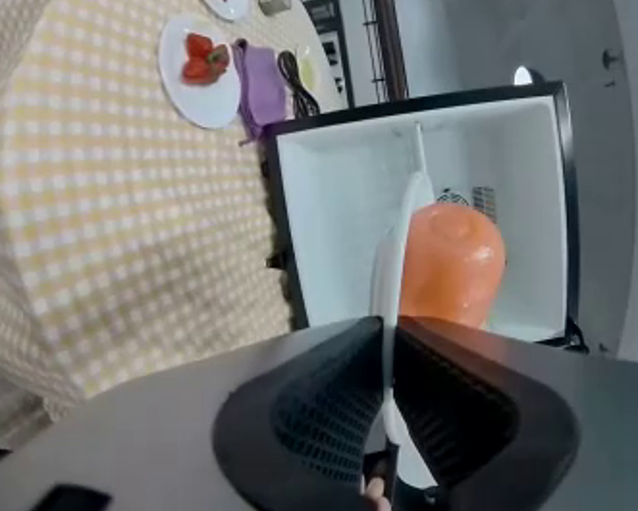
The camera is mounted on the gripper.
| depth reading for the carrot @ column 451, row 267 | 4.4 in |
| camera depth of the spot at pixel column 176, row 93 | 10.6 in |
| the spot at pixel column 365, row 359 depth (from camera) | 4.1 in |
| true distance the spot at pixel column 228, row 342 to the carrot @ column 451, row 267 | 12.2 in |
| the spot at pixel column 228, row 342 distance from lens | 14.1 in |
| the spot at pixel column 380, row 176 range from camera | 21.1 in |
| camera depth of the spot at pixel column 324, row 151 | 20.5 in |
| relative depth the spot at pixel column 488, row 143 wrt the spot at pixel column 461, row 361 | 14.6 in |
